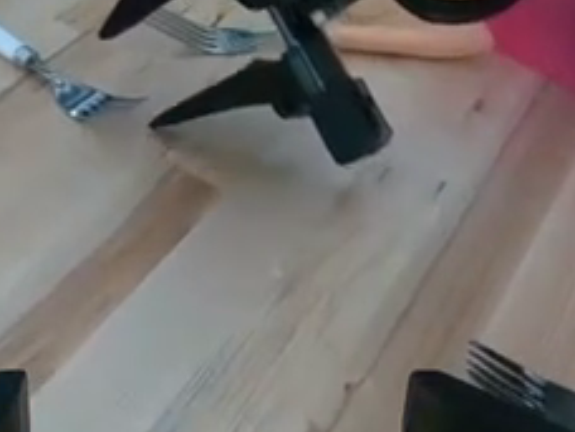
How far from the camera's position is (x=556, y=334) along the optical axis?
14.79 inches

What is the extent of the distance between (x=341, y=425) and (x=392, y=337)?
0.168 ft

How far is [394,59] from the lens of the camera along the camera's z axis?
49.6 cm

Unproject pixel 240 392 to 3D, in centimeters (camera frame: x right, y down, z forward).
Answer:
(-1.9, 7.0, 32.0)

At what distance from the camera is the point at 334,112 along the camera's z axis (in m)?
0.356

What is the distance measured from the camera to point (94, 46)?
45.2cm

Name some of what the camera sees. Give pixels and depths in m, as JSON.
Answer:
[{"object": "orange-handled fork", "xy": [414, 44], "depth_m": 0.494}]

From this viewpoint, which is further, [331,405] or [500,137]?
[500,137]

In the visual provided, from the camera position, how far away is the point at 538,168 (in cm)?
45.2

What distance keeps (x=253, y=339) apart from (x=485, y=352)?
0.323 feet

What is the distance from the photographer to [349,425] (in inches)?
12.65

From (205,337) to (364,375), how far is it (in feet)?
0.217

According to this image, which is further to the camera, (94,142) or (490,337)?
(94,142)

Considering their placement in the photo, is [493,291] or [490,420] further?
[493,291]

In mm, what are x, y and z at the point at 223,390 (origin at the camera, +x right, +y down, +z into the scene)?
(-26, 69, 320)

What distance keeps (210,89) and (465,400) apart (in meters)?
0.306

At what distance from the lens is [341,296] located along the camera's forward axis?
1.199ft

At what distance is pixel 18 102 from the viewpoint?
1.343ft
